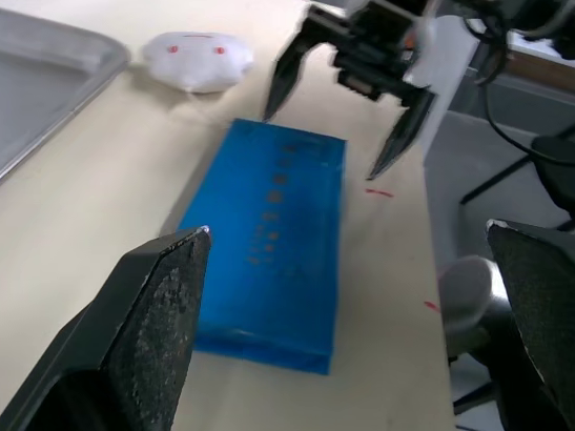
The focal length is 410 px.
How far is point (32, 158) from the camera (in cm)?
25.3
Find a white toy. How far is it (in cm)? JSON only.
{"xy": [201, 63], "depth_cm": 34.6}
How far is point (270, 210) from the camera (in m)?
0.235
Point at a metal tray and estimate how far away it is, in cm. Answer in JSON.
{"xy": [40, 68], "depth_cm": 34.2}
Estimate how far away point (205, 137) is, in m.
0.311
